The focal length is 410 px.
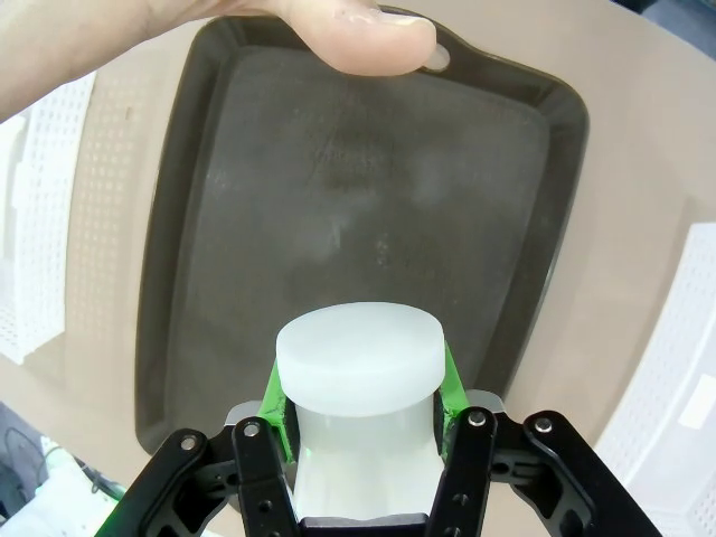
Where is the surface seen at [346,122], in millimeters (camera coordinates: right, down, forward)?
(-9, -109, 270)

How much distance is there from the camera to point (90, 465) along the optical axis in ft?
1.25

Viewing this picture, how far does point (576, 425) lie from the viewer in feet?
0.96

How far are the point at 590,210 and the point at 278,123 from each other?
236mm

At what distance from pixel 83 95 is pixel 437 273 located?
0.35 m

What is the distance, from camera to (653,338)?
0.27m

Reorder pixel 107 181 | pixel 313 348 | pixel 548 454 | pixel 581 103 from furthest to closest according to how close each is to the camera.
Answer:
pixel 107 181 → pixel 581 103 → pixel 313 348 → pixel 548 454

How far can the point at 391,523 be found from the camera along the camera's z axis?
0.08 m

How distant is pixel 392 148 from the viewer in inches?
10.59

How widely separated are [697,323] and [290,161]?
0.31 meters

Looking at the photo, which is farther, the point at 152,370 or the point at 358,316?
the point at 152,370

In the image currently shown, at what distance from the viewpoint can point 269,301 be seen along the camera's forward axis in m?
0.30

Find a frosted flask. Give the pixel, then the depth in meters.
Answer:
(360,358), 0.114 meters

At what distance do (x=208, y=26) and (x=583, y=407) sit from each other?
41.4 cm

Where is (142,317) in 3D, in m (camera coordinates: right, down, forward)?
(-0.173, 0.031, 0.292)

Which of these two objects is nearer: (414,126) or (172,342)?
(414,126)

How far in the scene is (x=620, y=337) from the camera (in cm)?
27.3

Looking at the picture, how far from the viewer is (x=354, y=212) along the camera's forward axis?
0.28m
